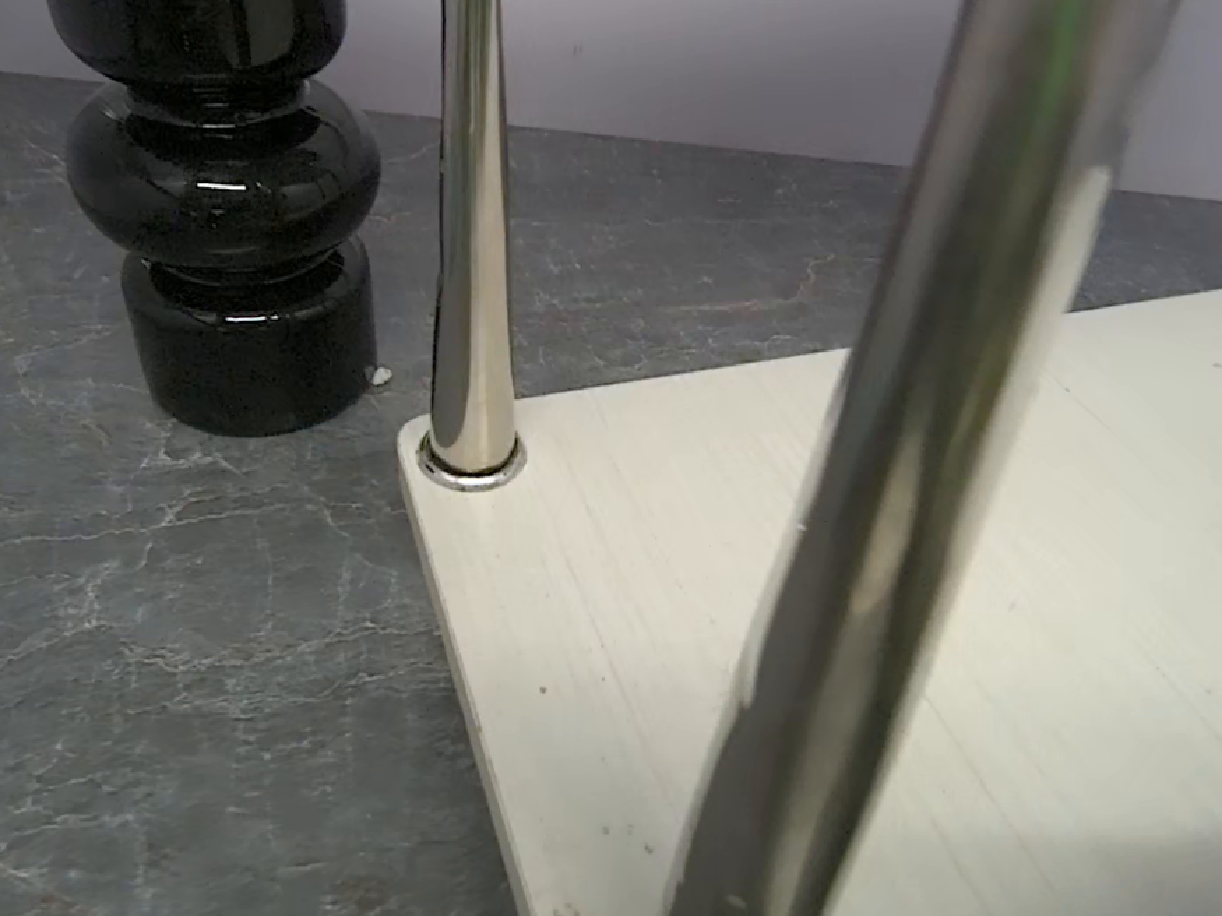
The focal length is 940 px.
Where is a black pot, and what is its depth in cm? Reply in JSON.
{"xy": [224, 161], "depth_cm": 30.9}
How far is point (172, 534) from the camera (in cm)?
32.4
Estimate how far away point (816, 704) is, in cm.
9.6
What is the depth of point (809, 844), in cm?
10.8
